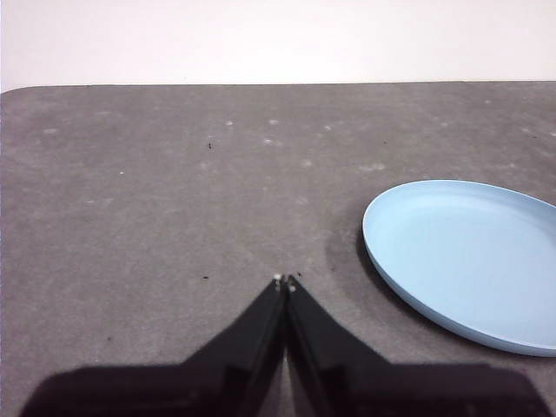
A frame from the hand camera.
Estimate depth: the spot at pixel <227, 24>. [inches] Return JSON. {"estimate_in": 27.1}
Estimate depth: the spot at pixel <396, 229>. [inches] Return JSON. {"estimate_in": 14.0}
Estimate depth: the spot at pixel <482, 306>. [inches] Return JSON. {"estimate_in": 11.2}
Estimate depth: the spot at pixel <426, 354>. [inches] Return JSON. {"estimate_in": 10.0}
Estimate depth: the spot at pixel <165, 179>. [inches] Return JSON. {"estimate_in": 16.9}
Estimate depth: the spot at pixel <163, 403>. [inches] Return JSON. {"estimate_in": 2.0}
